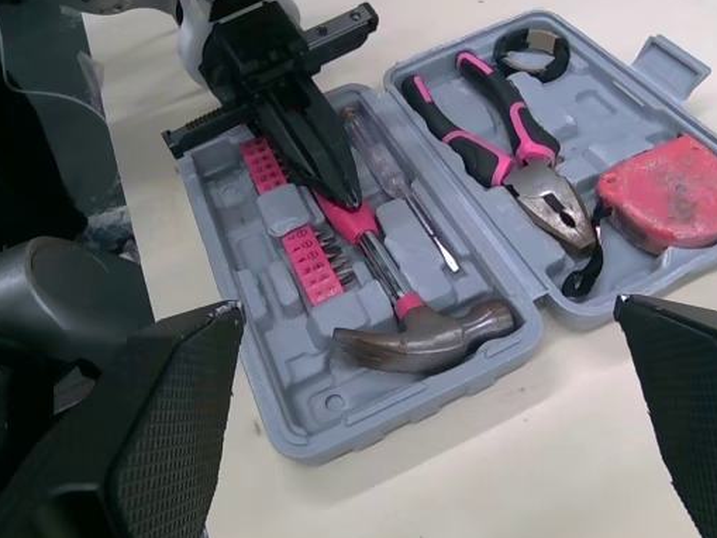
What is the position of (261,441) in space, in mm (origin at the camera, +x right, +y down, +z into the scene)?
(-41, 72, 233)

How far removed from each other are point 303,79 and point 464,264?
121 mm

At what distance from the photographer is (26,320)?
14.81 inches

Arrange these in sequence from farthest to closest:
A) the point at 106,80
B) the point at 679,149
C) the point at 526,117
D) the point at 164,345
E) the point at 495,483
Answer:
the point at 106,80 > the point at 526,117 > the point at 679,149 > the point at 495,483 > the point at 164,345

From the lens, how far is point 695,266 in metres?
0.223

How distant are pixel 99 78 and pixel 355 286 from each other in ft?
0.971

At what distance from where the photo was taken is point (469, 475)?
0.692 feet

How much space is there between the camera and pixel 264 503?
217 mm

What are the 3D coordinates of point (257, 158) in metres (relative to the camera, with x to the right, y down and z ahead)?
(-0.057, -0.062, 0.312)

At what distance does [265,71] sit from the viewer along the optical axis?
0.266 metres

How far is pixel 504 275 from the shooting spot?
0.790 feet

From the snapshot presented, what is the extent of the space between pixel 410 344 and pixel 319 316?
46 millimetres

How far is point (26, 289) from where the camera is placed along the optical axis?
1.237 ft

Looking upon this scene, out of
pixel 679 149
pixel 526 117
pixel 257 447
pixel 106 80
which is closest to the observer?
pixel 257 447

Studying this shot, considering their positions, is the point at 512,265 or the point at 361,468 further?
the point at 512,265

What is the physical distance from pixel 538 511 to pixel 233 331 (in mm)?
156

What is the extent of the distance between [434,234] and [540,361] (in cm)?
7.7

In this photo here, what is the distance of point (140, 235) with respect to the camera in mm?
315

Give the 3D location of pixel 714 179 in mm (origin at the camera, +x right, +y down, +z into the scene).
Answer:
(162, -41, 244)

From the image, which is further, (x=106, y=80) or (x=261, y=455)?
(x=106, y=80)

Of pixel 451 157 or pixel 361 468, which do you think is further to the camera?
pixel 451 157

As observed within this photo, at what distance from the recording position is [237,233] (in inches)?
11.44

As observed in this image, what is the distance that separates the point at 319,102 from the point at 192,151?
0.303 ft
